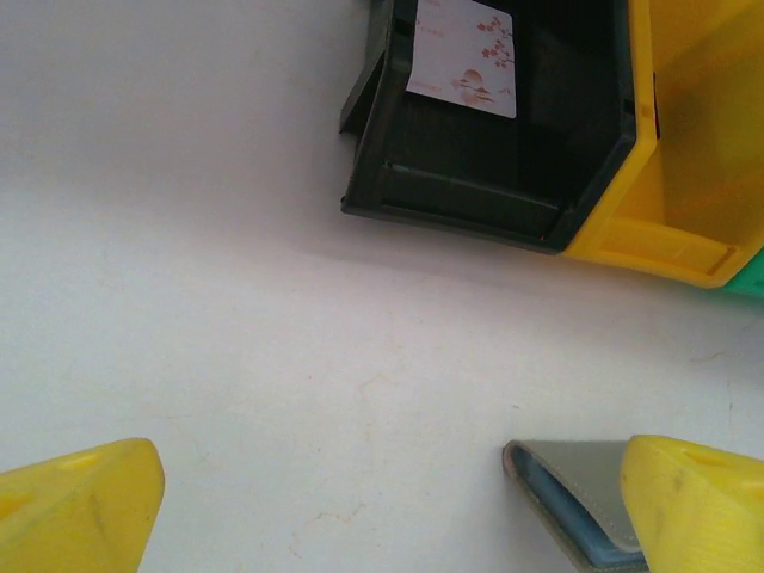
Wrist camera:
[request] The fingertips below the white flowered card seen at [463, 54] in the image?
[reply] yes
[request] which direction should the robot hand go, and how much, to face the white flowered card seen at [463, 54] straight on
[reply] 44 mm right; 76 mm up
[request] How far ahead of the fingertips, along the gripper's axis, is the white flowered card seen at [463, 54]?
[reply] about 234 mm
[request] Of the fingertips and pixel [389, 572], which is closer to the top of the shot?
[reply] the fingertips
